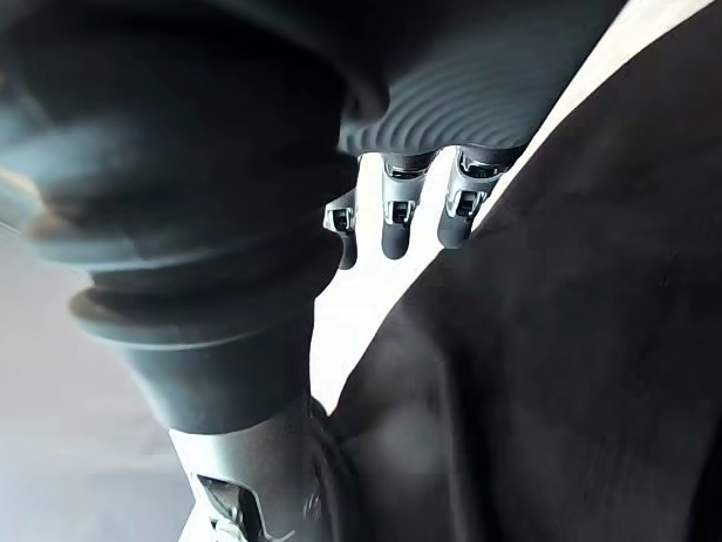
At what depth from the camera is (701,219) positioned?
0.128 m

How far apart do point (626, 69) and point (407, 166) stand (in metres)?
0.093

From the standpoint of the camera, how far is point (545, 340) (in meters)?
0.161

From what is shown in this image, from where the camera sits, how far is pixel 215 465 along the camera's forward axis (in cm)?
7.3

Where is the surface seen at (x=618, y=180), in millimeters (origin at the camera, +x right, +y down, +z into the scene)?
(123, -43, 176)

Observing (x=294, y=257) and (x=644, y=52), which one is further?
(x=644, y=52)

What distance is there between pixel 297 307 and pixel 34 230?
0.157ft

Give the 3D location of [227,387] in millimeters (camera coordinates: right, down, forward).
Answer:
(-25, 22, 64)

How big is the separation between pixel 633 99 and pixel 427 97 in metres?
0.123

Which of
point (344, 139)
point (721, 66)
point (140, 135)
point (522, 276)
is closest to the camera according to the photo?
point (140, 135)

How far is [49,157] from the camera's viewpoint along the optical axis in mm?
46

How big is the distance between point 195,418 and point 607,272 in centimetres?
17.2

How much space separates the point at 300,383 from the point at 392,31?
60 mm

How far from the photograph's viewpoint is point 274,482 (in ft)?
0.260

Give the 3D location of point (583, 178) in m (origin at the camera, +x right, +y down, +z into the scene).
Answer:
(0.114, -0.047, 0.188)

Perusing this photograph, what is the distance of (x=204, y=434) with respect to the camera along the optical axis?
0.069 m

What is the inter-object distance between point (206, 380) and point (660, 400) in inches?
5.47

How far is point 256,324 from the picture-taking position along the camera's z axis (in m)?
0.061

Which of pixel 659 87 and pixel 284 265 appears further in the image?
pixel 659 87

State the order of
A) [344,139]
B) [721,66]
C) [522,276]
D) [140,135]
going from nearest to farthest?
[140,135], [344,139], [721,66], [522,276]

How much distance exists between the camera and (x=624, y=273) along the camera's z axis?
0.157 metres

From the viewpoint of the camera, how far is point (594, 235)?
0.574 feet

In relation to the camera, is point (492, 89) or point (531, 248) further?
point (531, 248)
